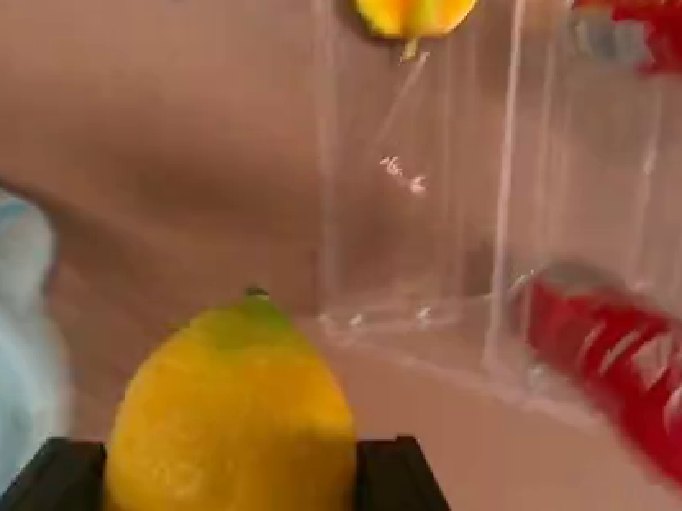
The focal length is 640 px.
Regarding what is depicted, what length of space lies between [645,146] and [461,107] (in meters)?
0.121

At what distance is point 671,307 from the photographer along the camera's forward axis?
1.467 feet

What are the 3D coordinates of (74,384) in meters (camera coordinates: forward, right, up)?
(0.369, -0.162, -0.078)

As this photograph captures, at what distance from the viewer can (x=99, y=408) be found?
37.9 cm

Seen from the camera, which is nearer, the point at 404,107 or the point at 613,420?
the point at 613,420

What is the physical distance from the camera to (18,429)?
18.1 centimetres

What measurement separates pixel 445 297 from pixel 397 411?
0.086 metres

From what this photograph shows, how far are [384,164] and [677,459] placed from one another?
208mm

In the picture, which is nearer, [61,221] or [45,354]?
[45,354]

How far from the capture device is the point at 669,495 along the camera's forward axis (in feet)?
1.666

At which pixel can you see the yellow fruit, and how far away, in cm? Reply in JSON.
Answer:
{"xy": [231, 470], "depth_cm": 11.4}

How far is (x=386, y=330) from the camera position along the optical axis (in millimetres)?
404

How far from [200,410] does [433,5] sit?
23.1cm

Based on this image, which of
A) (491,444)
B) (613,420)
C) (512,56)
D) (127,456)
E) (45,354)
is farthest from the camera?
(491,444)

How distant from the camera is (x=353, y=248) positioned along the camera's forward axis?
0.381 metres

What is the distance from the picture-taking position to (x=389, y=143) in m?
0.365

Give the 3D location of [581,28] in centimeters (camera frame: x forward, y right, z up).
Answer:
(27.0, 9.8, 9.3)

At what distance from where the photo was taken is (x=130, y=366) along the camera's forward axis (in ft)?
1.227
